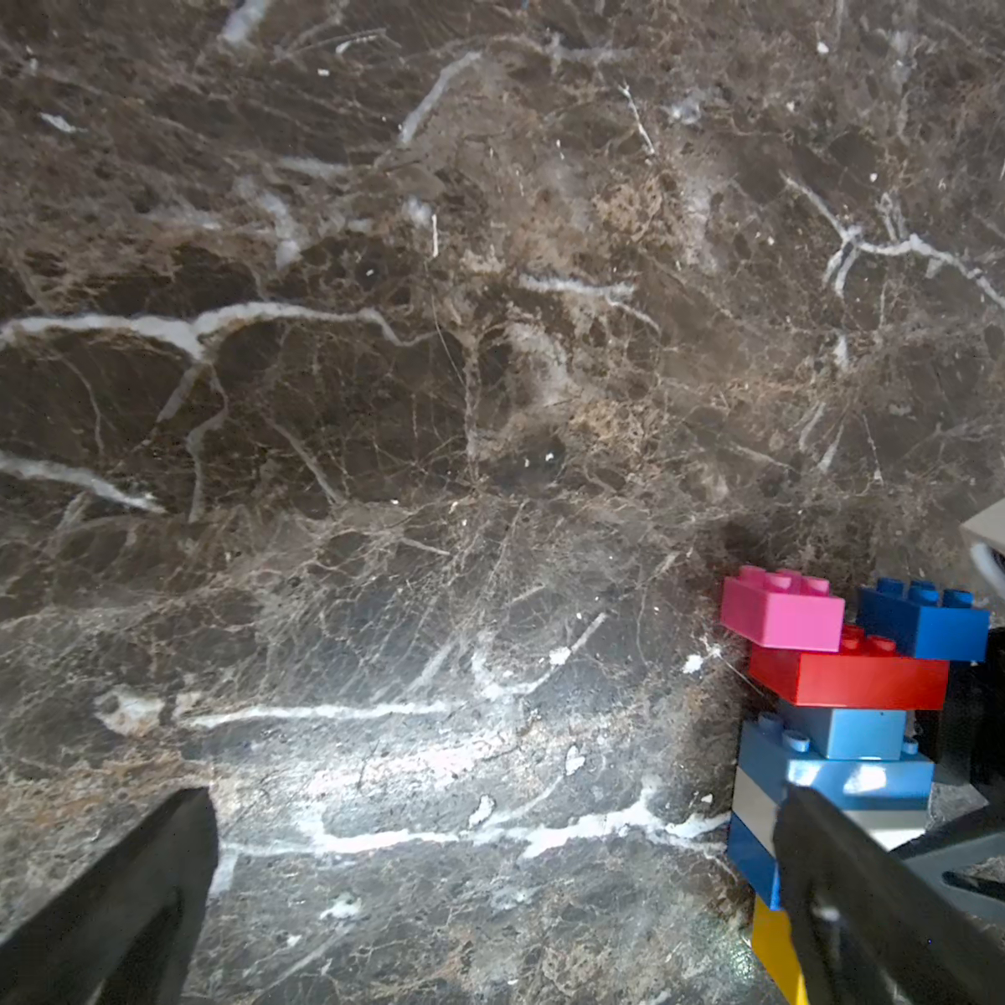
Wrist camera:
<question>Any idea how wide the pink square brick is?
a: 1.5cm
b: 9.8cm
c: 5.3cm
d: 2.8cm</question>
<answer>d</answer>
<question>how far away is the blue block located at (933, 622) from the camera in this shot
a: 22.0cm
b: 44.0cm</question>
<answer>a</answer>
